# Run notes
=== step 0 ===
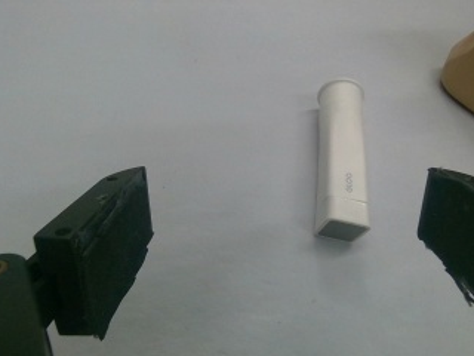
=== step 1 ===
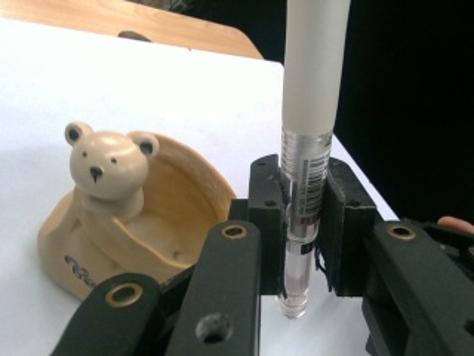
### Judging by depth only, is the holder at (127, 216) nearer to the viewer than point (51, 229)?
Yep.

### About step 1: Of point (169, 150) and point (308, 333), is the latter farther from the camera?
Yep.

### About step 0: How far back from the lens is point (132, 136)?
About 6.6 inches.

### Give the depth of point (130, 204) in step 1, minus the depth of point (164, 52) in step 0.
-2.9 inches.

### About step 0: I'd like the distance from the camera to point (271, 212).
About 6.1 inches.

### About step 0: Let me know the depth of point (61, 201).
About 5.6 inches.

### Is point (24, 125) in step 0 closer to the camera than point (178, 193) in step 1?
Yep.

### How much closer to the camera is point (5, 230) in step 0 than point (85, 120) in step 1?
4.8 inches.

